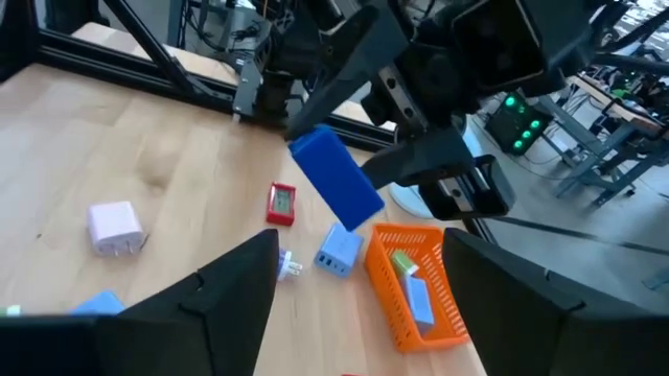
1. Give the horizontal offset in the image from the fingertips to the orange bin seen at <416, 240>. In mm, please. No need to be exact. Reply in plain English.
104 mm to the right or so.
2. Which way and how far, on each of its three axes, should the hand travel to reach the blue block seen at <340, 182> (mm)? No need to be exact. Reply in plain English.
Should be 8 mm to the left, 16 mm up and 12 mm forward.
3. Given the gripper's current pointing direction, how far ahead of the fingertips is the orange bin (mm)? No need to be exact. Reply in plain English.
About 315 mm, forward only.
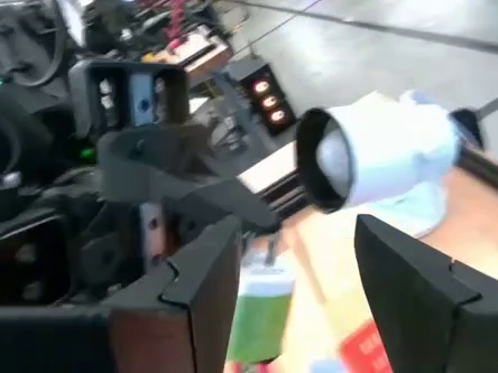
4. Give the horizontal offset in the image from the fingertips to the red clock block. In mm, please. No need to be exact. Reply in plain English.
68 mm to the right or so.
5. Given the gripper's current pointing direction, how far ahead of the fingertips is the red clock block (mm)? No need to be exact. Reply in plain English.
About 133 mm, forward only.
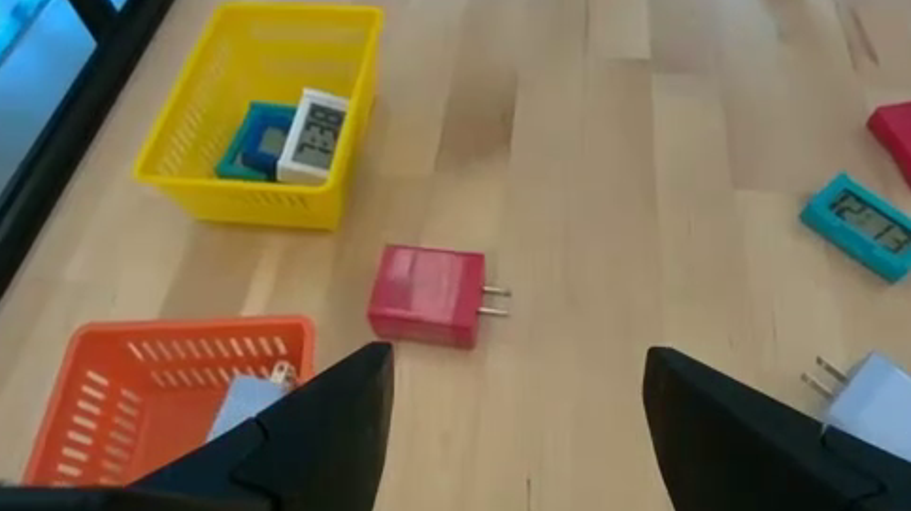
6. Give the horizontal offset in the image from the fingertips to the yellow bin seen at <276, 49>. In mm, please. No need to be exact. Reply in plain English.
139 mm to the left or so.
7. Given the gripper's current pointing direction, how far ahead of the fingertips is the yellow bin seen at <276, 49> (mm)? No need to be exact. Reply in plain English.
About 350 mm, forward only.
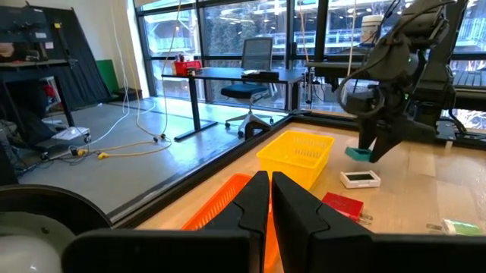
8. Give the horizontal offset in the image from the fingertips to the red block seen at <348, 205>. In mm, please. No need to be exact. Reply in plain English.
140 mm to the right or so.
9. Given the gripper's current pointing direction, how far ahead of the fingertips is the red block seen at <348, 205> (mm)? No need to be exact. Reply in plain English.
About 208 mm, forward only.
